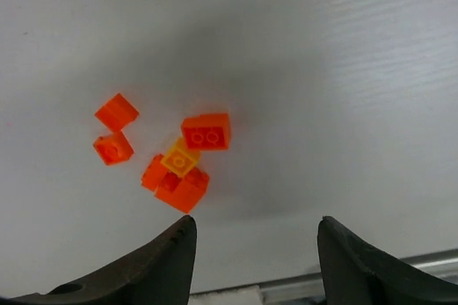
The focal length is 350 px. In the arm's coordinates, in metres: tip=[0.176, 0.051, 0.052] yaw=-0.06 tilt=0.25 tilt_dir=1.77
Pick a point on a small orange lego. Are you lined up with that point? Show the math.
Small orange lego: pixel (117, 112)
Where the gripper would land: (264, 147)
Gap right in the picture ≈ -0.080 m
Gap up in the picture ≈ 0.023 m
Picture right, in the arm's axes = (cos(yaw), sin(yaw)) = (cos(-0.06), sin(-0.06)) = (0.998, -0.060)
Picture up, in the arm's axes = (-sin(yaw), cos(yaw)) = (0.060, 0.998)
Move = gap right · picture right + gap up · picture up = -0.080 · (0.998, -0.060) + 0.023 · (0.060, 0.998) = (-0.078, 0.028) m
New position = tip + move = (0.176, 0.051) + (-0.078, 0.028) = (0.098, 0.079) m
Length of the move = √((-0.078)² + 0.028²) = 0.083 m
Lined up (within 0.02 m)? 0.083 ≥ 0.02, so no
